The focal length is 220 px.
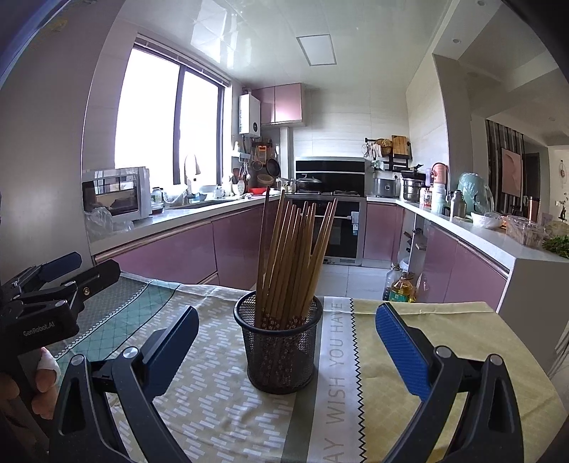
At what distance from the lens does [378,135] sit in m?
2.402

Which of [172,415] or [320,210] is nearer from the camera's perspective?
[172,415]

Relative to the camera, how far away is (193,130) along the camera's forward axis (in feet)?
5.915

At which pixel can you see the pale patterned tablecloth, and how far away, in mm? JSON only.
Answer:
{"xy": [338, 356], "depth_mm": 258}

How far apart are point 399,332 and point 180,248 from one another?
1.022m

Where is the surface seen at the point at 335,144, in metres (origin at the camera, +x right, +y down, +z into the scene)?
(0.658, -1.341, 2.605)

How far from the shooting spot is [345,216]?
229.7 cm

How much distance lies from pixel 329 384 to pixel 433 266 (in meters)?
1.135

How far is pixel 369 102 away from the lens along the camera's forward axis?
7.520 feet

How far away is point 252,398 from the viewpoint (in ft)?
0.640

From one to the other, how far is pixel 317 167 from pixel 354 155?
0.525 meters

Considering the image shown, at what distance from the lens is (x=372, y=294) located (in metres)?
1.816

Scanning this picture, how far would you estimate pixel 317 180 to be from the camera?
8.336 feet

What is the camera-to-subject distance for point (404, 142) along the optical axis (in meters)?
2.273

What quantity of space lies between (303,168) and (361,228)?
109.4 cm

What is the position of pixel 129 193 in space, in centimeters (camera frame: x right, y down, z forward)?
(-68.9, -23.1, 76.3)

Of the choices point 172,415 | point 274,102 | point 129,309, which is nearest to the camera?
point 172,415

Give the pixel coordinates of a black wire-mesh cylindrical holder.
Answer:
(279,353)

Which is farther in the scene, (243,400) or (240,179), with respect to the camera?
(240,179)
